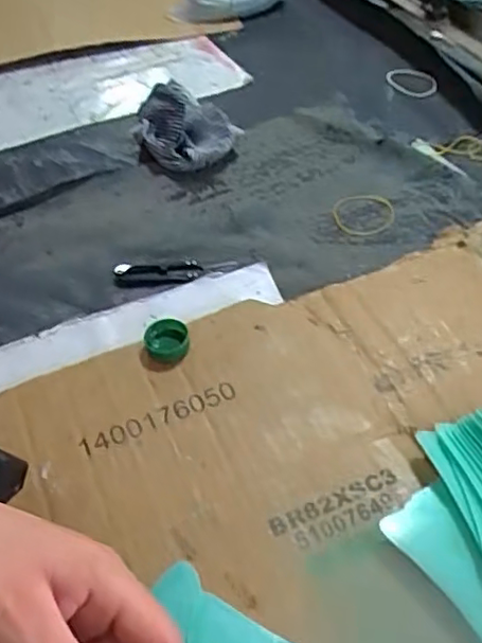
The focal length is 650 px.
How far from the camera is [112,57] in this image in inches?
30.91

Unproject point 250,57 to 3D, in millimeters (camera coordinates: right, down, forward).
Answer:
(12, -346, 863)

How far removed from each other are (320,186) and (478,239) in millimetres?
150

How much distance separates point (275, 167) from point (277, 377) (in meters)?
0.259

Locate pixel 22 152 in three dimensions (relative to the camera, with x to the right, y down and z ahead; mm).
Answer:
(-221, -172, 655)

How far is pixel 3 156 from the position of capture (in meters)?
0.655

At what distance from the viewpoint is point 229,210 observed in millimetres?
590

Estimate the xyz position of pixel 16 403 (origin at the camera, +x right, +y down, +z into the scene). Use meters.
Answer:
(-0.155, 0.056, 0.443)

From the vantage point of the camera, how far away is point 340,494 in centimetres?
38.6

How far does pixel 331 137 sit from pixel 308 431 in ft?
1.146

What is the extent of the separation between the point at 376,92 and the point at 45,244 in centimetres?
40.4

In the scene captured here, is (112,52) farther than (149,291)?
Yes

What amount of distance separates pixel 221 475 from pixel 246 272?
0.190 meters

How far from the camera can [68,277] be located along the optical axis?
1.752 feet

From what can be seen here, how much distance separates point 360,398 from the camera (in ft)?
1.417

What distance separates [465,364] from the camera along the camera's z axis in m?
0.452

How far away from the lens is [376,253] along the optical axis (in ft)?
1.760

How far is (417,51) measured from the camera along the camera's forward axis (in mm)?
746

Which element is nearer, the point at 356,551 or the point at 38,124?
the point at 356,551

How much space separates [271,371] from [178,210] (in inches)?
8.39

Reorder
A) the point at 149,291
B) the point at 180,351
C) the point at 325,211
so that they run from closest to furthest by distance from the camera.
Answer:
1. the point at 180,351
2. the point at 149,291
3. the point at 325,211

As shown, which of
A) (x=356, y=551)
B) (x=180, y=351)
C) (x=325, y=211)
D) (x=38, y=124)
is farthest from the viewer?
(x=38, y=124)

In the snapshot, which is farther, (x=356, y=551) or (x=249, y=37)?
(x=249, y=37)
